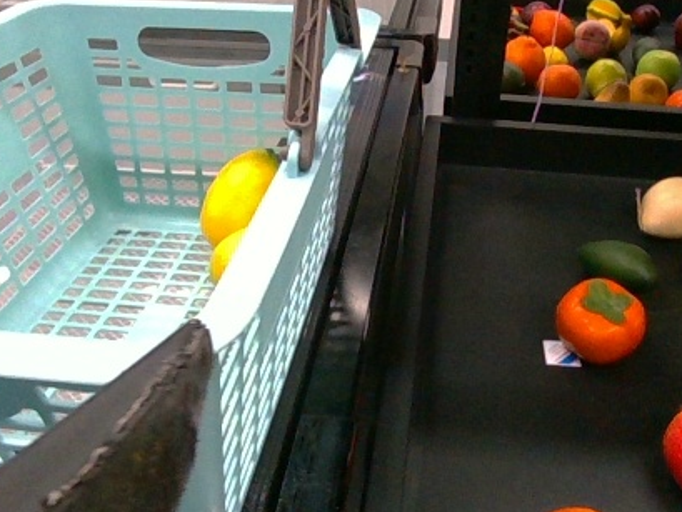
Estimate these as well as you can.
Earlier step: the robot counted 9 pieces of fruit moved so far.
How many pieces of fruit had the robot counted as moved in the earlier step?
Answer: The robot had counted 9 pieces of fruit as moved.
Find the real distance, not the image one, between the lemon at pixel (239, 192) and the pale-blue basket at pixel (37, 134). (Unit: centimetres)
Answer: Somewhere around 15.8 cm.
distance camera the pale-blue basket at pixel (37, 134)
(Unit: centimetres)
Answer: The pale-blue basket at pixel (37, 134) sits about 51.2 cm away.
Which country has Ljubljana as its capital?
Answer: Slovenia
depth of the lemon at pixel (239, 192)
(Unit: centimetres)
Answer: I'd say 50.3 cm.
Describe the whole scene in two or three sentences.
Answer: A pale-blue plastic shopping basket with yellow fruit inside stands on the left, next to a black display shelf. The shelf holds a few scattered items, including an orange persimmon-like fruit and a dark green one. More colourful fruit is piled up or reflected at the top right.
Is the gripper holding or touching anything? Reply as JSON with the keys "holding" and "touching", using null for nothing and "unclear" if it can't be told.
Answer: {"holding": null, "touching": "unclear"}
